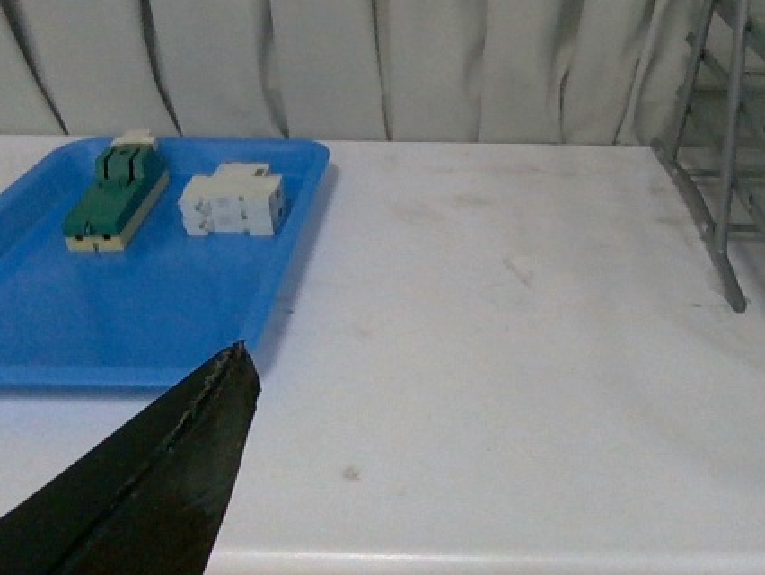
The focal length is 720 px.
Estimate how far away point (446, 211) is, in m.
0.640
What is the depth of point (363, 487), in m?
0.388
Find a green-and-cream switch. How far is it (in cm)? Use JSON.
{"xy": [115, 194], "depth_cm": 60.1}
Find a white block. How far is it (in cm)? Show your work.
Pixel: (232, 202)
Edges: (180, 199), (286, 199)
Size in the image = 286 − 180 = 106 px
True size ≈ 8.5 cm
Distance = focal length × true size / size in the image = 720 × 8.5 / 106 = 57.7 cm
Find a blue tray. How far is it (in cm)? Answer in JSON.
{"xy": [2, 300], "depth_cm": 51.9}
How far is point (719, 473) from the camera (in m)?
0.402
